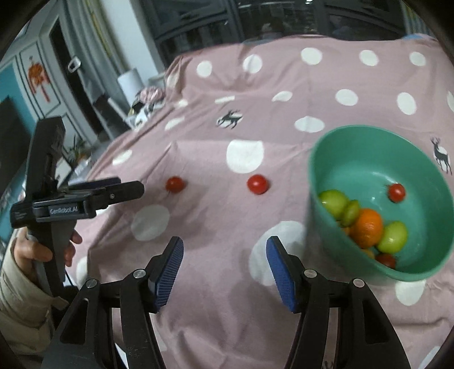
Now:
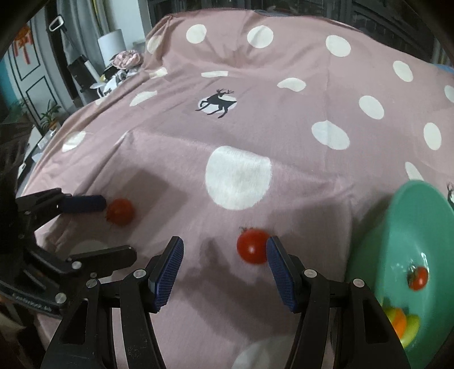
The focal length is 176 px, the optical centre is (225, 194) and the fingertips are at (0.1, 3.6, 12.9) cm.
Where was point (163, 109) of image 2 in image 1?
[192, 128]
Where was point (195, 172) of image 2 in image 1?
[220, 158]
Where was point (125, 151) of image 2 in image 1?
[173, 153]
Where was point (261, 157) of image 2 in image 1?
[258, 141]
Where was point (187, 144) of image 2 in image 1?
[213, 143]
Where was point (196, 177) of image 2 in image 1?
[221, 160]
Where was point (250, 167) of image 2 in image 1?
[251, 147]
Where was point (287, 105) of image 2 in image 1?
[278, 112]
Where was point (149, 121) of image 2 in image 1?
[184, 135]
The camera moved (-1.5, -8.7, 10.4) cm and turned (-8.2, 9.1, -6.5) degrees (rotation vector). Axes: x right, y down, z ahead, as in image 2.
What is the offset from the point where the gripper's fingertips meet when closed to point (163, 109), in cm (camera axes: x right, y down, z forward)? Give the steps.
In image 1: (192, 128)
Lens distortion: too large to triangulate
Estimated depth ≈ 27.6 cm
Right of the camera ≈ -11.3 cm
Down from the camera ≈ -15.2 cm
From the fingertips = (right, down, depth) - fingertips = (-11.3, -15.2, 27.6) - (0.1, 3.6, 12.9) = (-11.4, -18.8, 14.7) cm
Between the fingers? no
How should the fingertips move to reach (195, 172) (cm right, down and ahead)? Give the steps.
In image 1: (220, 158)
Lens distortion: small
With the camera's turn undone = (220, 158) rotated by (8.2, -9.1, 6.5) degrees = (197, 128)
Parallax in y = 128 - 172 = -44 px
Pixels from centre = 128 - 194 = -66 px
Depth = (focal length × move down - pixels from centre × move ahead) / parallax = (176 × (-8.7) - (-66) × 10.4) / (-44) = (-1531.2 - (-686.4)) / (-44) = -844.8 / (-44) = 19.2 cm
Right of the camera = (x - centre x) × depth / focal length = (195 - 225) × 19.2 / 176 = -3.3 cm
Down from the camera = (y - centre y) × depth / focal length = (172 - 194) × 19.2 / 176 = -2.4 cm
From the fingertips = (right, down, depth) - fingertips = (-3.3, -2.4, 19.2) - (0.1, 3.6, 12.9) = (-3.4, -6.0, 6.3) cm
Between the fingers? no
